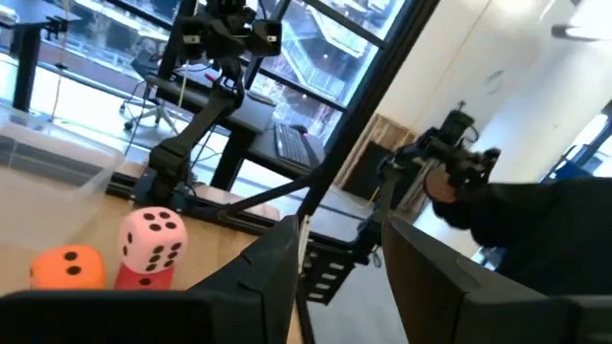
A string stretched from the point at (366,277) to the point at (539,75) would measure 2415 mm.
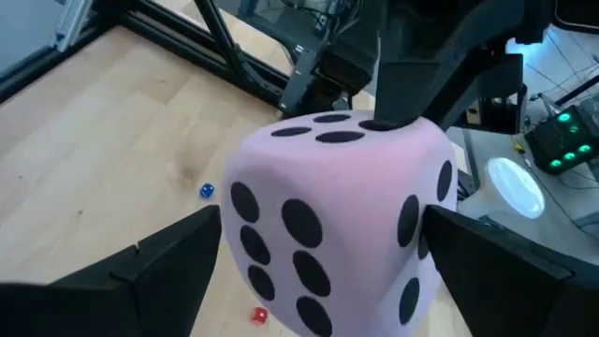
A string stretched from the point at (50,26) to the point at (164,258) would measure 530 mm.
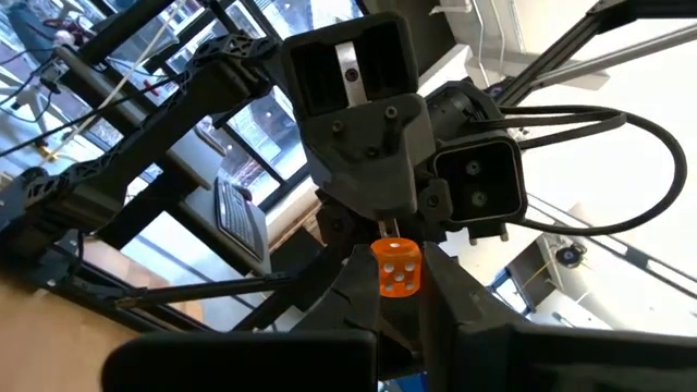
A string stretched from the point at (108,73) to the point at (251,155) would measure 2520 mm.
